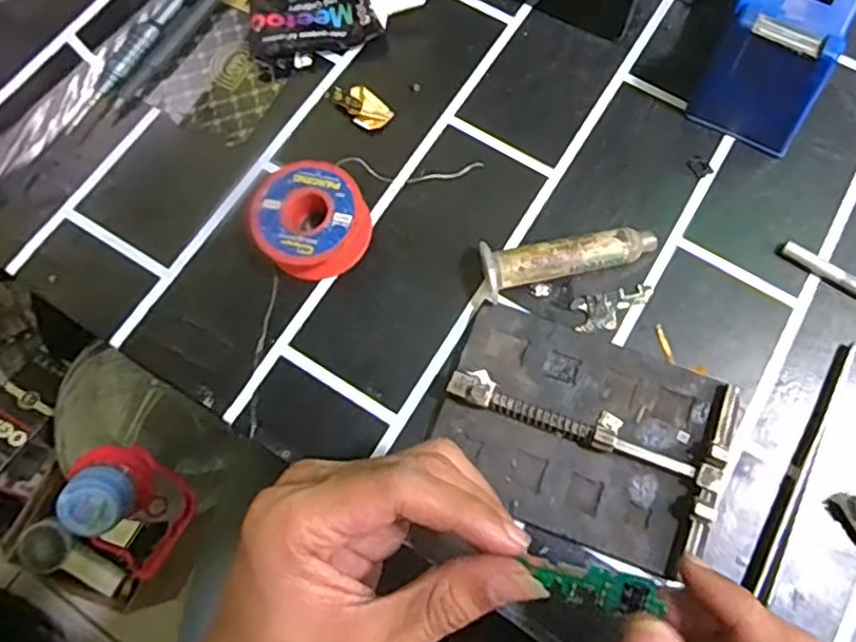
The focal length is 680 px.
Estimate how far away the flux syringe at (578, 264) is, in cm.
34.0
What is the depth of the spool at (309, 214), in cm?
34.4
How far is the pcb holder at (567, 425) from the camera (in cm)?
31.1
